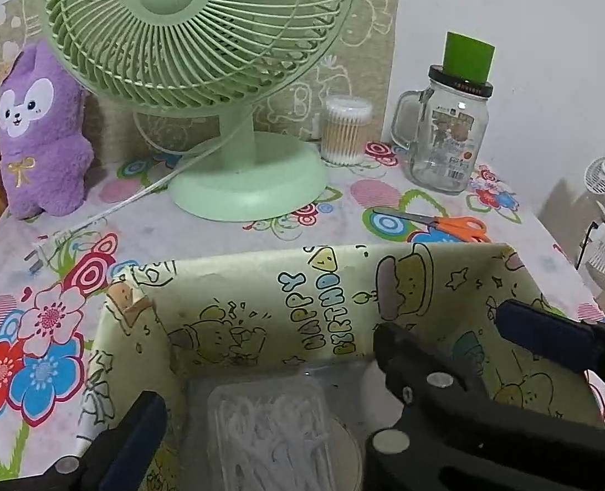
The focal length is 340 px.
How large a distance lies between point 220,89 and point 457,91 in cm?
23.8

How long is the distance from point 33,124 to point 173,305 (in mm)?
310

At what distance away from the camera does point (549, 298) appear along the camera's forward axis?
268mm

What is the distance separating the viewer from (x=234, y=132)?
315 mm

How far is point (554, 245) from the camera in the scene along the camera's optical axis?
333mm

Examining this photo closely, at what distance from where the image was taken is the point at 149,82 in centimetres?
19.8

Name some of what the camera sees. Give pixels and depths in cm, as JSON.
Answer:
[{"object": "yellow cartoon-print box", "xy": [332, 300], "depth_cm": 15.7}]

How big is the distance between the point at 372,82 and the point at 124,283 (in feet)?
1.37

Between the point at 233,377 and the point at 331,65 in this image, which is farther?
the point at 331,65

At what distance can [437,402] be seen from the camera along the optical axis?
2.81 inches

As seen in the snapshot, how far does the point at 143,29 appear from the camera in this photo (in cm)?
16.1

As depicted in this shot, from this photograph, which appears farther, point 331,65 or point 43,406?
point 331,65

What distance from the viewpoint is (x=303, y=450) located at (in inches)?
5.39

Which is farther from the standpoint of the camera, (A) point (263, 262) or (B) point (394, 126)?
(B) point (394, 126)

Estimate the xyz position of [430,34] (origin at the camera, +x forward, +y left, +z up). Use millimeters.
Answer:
(382, -176, 299)

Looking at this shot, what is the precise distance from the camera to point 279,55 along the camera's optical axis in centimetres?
20.1

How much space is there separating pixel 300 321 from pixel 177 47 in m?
0.18

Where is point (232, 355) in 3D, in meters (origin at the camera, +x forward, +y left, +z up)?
(0.169, 0.037, -0.057)
